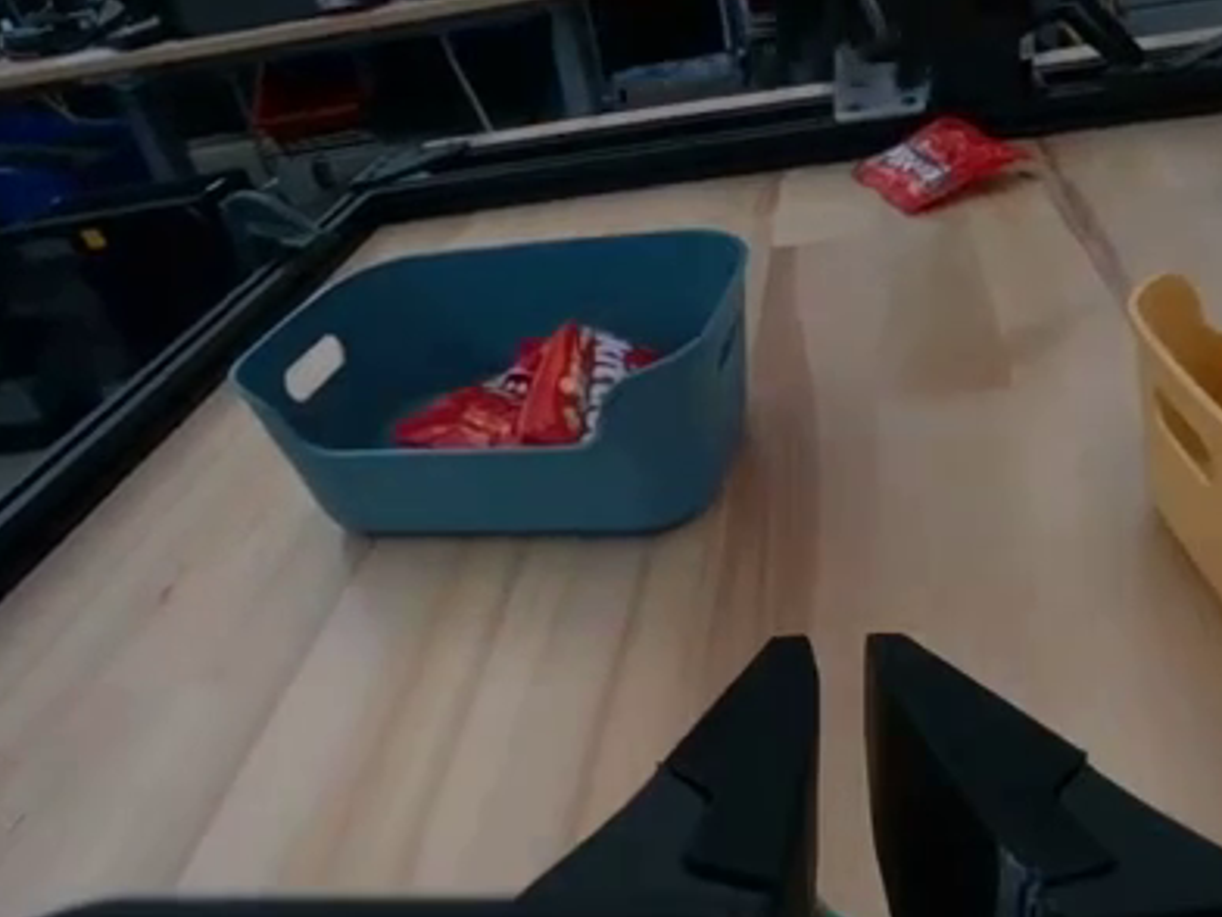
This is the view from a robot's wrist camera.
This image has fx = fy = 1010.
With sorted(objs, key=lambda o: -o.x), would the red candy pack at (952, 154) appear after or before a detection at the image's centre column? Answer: before
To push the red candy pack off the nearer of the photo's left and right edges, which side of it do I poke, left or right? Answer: left
